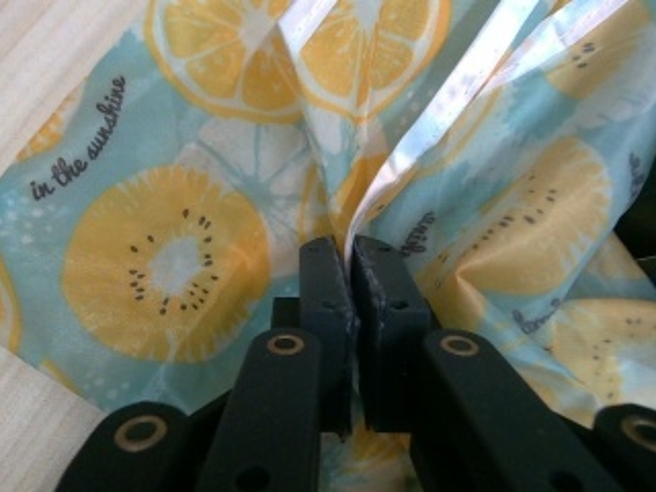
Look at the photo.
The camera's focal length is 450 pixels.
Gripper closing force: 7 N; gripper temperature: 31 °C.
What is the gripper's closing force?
The gripper's closing force is 7 N.
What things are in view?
A fruit-print bag or sheet, a black gripper, a pale wood-look surface
how far away is the surface at 400,80 from the camera in this shot
10.5 cm
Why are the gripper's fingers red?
They aren't red; they're black.
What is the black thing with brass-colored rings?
It is a robot gripper.
Farther one, the bag at 169,247 or the surface at 66,21?
the surface at 66,21
Give me the range from the camera to the surface at 591,136.
10.1 cm
what is distance of the surface at 58,300 to the camera
10.6 cm
